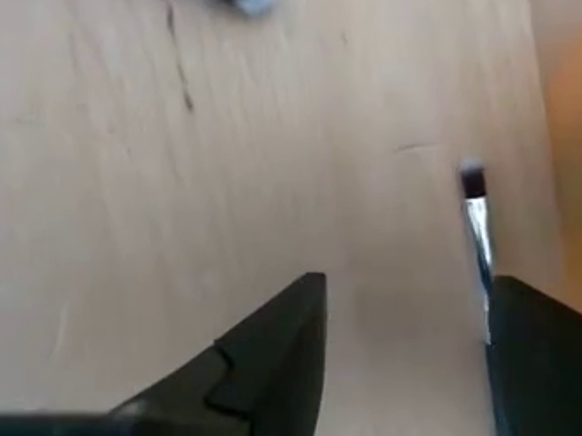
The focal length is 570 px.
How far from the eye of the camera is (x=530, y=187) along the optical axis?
10.1cm

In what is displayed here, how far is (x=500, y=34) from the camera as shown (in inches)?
3.89

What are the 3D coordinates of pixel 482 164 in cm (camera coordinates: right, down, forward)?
(3.5, -1.0, 10.1)

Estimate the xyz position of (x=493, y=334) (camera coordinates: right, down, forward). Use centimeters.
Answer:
(3.6, 2.1, 10.0)

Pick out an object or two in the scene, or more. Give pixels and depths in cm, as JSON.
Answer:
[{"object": "thin brush", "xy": [477, 232], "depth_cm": 10.2}]

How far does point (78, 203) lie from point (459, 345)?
0.236ft

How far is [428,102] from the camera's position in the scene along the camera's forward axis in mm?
100

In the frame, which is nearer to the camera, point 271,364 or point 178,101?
point 271,364

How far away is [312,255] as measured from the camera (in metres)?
0.102

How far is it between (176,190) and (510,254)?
0.200 feet

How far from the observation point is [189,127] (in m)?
0.101

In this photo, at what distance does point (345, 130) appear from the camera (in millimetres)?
100

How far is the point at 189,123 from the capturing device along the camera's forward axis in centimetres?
10.1

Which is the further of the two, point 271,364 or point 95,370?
point 95,370

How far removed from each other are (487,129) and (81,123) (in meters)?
0.071

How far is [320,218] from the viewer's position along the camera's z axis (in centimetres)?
10.2
